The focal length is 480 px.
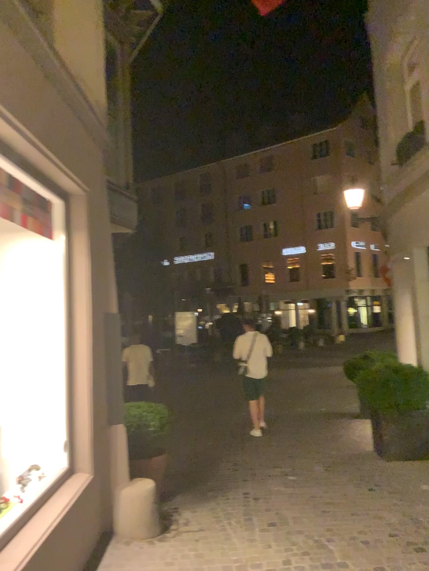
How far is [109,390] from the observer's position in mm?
4156

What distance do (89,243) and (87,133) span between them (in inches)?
34.4

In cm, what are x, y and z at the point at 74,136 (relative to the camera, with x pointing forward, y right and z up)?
(337, -99, 101)

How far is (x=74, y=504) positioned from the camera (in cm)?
317

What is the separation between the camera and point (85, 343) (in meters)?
3.93

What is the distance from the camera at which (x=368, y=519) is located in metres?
4.02

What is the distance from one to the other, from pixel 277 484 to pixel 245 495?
1.30 ft

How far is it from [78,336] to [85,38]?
2.32 metres

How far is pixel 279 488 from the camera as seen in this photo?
188 inches

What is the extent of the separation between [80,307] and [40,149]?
4.80 feet

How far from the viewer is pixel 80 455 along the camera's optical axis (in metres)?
3.76

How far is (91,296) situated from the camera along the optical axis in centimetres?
399

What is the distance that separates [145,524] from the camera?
393 cm

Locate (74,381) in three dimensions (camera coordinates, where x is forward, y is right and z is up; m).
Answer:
(3.82, -1.12, -0.82)

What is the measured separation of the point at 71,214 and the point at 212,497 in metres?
3.02

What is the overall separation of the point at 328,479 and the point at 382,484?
0.52 m

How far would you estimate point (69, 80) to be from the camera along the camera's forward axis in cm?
330

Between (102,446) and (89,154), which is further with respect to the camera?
(102,446)

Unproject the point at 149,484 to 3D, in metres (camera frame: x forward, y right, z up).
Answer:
(4.08, -0.55, -1.75)
